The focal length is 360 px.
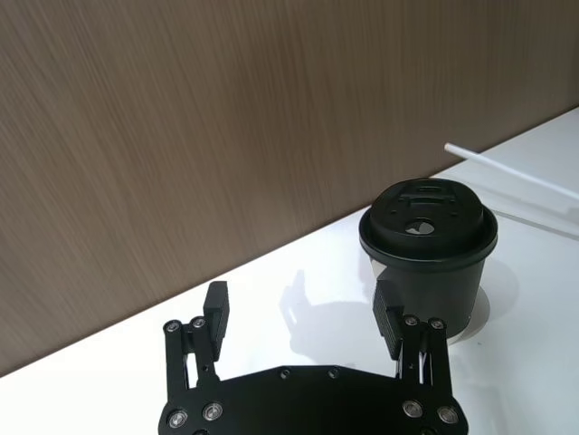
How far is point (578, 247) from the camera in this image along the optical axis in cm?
32.0

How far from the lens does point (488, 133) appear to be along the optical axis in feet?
1.715

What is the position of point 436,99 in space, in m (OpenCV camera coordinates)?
(0.189, -0.154, 0.454)

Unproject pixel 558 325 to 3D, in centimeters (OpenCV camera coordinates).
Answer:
(19.3, 7.6, 25.2)

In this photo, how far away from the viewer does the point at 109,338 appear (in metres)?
0.348

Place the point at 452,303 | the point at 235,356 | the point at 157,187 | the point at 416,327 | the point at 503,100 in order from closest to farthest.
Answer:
the point at 416,327 < the point at 452,303 < the point at 235,356 < the point at 157,187 < the point at 503,100

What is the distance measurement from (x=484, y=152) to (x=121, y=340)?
1.745 ft

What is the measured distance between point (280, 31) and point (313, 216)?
0.668ft

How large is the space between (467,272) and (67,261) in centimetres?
33.7

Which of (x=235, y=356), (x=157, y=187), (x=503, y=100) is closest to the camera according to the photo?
(x=235, y=356)

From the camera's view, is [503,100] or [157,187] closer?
[157,187]

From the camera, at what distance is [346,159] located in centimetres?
42.4

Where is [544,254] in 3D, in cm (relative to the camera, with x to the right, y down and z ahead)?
(23.1, 3.1, 31.9)

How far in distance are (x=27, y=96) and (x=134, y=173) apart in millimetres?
96

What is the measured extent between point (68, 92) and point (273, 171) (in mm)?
198

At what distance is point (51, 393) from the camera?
304mm

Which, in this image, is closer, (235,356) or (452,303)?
(452,303)

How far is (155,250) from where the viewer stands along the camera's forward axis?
362 millimetres

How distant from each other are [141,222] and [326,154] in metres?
0.211

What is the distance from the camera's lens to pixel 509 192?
420 mm

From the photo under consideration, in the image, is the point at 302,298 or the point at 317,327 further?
the point at 302,298

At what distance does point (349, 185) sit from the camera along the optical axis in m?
0.442

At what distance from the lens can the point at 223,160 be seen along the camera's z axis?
0.358 m
